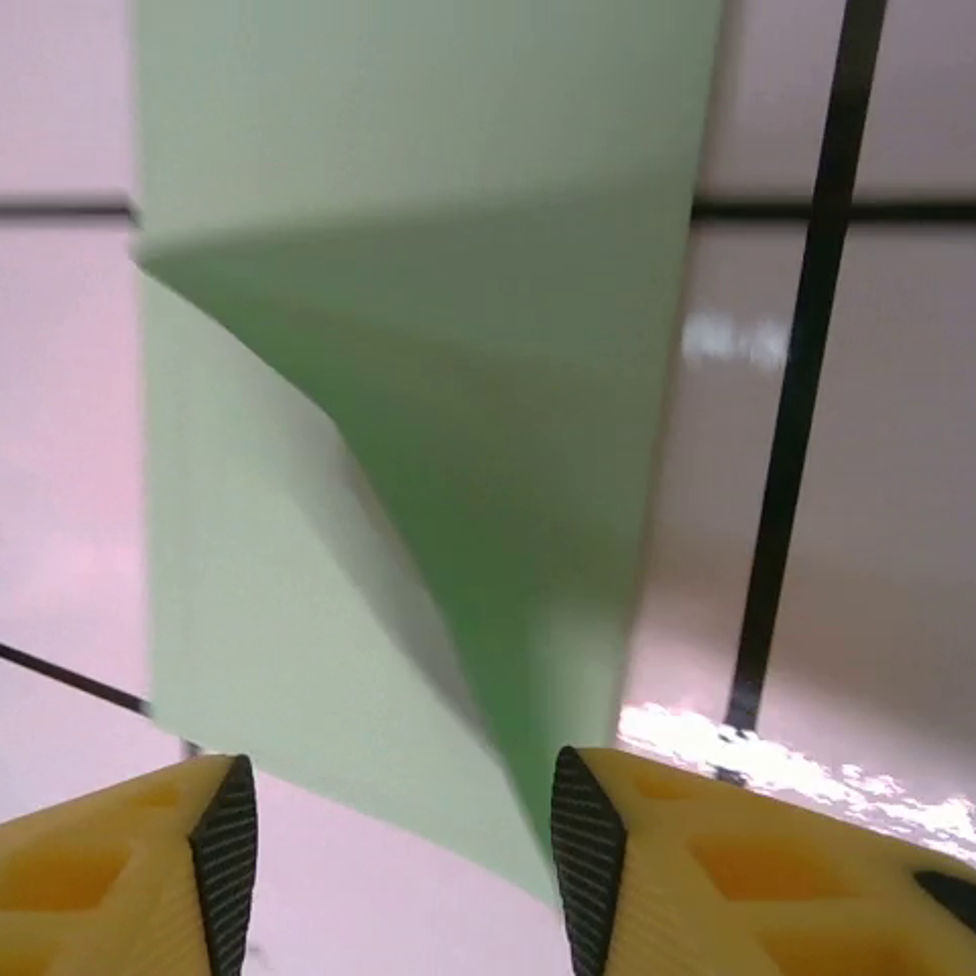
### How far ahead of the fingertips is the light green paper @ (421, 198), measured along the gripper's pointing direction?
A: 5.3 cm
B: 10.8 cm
A

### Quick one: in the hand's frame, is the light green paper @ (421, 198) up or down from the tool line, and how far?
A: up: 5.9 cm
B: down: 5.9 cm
A

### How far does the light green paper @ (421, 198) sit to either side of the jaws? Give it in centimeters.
Right: 0.3 cm

